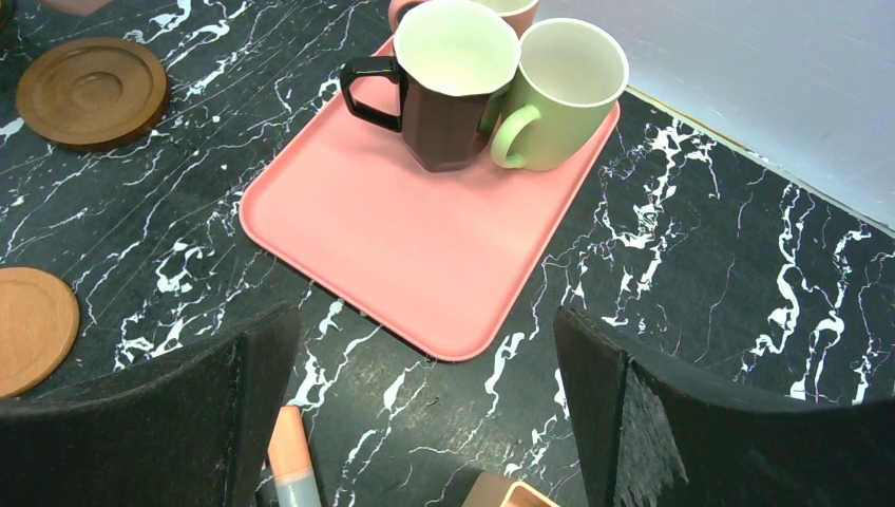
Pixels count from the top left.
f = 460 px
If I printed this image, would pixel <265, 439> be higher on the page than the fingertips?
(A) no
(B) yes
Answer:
A
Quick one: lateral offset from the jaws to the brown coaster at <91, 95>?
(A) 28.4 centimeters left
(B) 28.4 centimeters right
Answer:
A
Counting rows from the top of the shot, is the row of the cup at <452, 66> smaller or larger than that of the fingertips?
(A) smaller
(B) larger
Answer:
A
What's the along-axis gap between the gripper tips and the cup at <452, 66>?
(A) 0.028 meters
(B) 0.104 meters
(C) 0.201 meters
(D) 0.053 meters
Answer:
C
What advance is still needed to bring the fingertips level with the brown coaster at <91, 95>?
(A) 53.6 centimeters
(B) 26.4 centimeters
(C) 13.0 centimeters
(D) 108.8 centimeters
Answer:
B
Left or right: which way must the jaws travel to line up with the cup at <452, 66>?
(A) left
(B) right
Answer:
B
